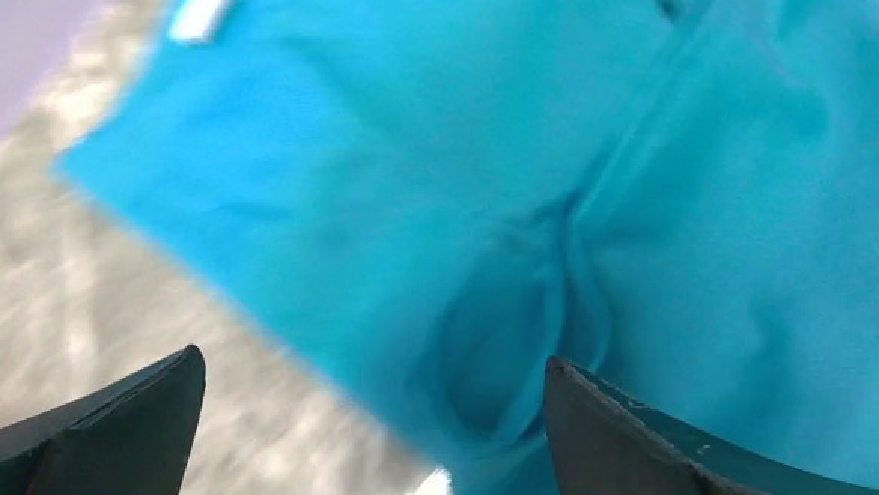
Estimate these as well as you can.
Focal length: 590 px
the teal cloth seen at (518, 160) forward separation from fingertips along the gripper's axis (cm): 9.3
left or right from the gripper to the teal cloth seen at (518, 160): right
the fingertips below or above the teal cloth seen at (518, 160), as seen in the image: below
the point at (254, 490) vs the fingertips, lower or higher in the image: lower
